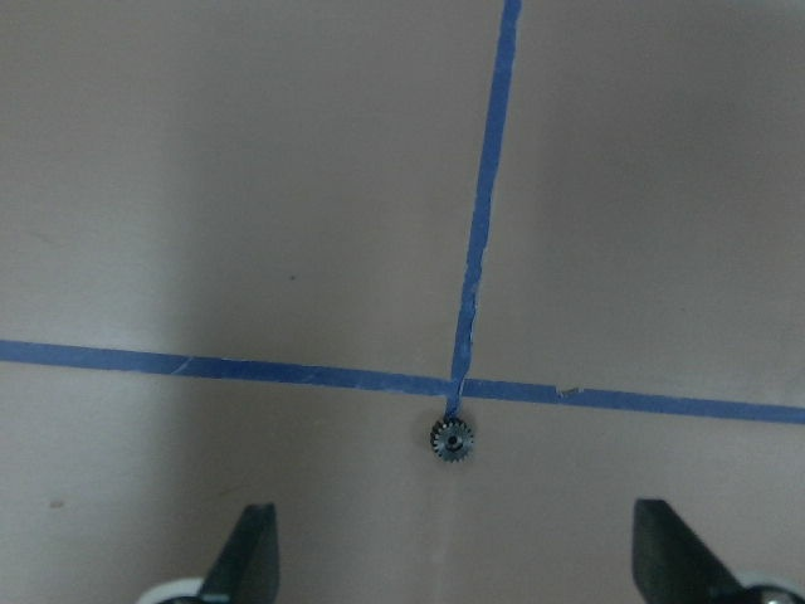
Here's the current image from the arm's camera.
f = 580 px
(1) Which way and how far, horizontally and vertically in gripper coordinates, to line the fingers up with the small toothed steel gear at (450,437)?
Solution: 1.0 cm right, 2.8 cm down.
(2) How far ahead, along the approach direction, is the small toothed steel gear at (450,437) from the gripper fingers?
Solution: Roughly 14.3 cm.
